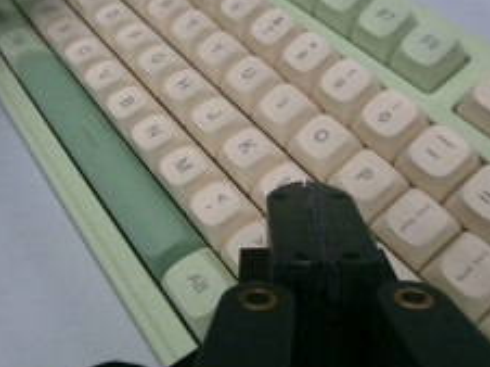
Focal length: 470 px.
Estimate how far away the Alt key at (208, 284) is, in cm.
12.3
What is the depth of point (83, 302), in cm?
16.2
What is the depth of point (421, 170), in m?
0.130
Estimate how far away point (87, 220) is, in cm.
15.3
